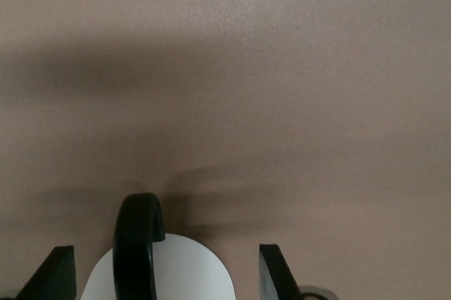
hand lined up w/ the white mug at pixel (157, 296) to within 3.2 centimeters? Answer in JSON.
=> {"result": true}
